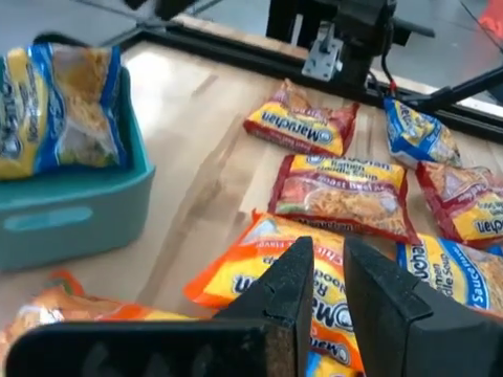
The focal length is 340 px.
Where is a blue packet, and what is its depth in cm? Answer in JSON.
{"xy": [422, 141], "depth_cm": 46.8}
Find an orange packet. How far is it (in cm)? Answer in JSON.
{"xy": [272, 231], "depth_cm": 28.8}
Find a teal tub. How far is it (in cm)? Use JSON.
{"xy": [47, 219], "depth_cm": 22.1}
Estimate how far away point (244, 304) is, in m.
0.064
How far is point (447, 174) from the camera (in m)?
0.395
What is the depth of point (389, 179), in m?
0.376
